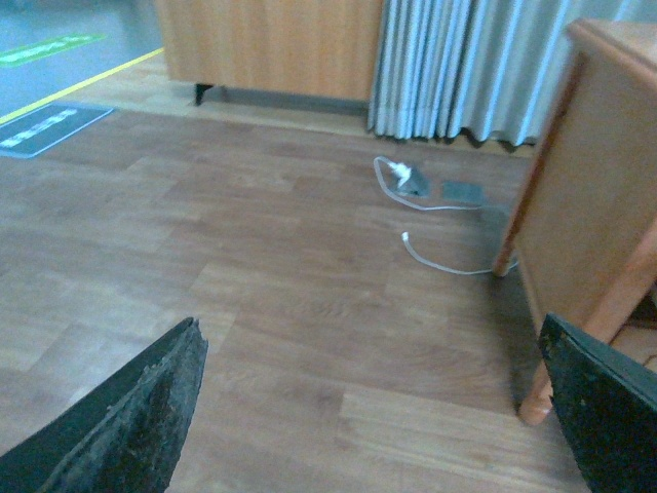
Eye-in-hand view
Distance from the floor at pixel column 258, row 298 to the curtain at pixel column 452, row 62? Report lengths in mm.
Approx. 1022 millimetres

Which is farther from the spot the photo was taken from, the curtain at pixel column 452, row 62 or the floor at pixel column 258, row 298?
The curtain

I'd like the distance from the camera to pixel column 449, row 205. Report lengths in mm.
Approx. 1193 millimetres

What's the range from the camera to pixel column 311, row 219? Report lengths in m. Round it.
Approx. 1.12 metres

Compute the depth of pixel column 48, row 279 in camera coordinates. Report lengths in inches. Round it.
Approx. 36 inches

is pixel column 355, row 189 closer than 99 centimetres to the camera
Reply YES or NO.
NO

